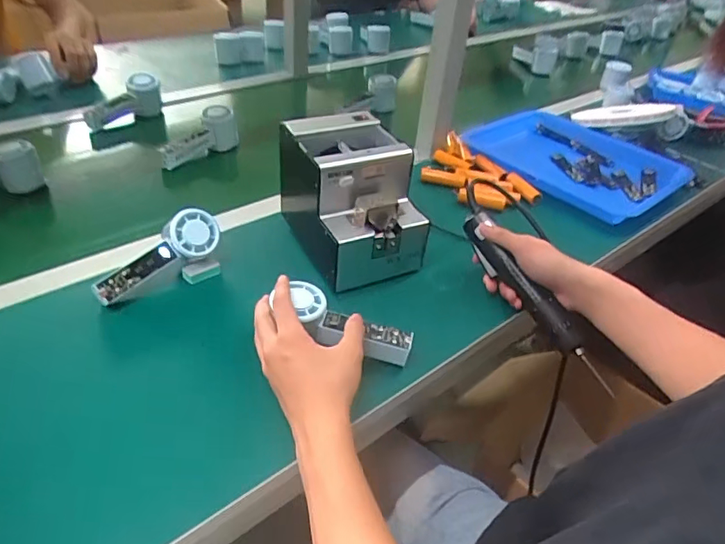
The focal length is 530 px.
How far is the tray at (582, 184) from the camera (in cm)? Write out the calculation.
Endpoints: (472, 128), (660, 202)
Real size ≈ 35.8 cm
Size in the image = √((660 - 472)² + (202 - 128)²) = 202 px
Depth = focal length · real size / size in the image = 530 · 35.8 / 202 = 93.9 cm
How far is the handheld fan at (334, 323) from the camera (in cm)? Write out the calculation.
Endpoints: (291, 300), (408, 358)
Real size ≈ 13.5 cm
Size in the image = √((408 - 291)² + (358 - 300)²) = 131 px
Depth = focal length · real size / size in the image = 530 · 13.5 / 131 = 54.6 cm
